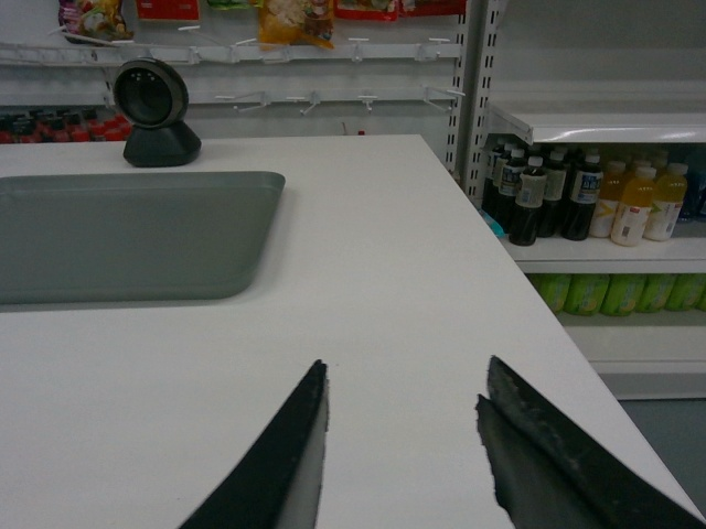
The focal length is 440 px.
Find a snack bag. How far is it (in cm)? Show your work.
Location: (288, 21)
Edge pixels: (259, 24), (332, 24)
Span in the image = 332 - 259 = 73 px
Physical span: about 17.7 cm
Depth = focal length * physical span / span in the image = 440 * 17.7 / 73 = 106.7 cm
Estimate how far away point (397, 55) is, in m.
1.104
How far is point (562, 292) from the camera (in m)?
1.225
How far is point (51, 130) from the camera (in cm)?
102.3
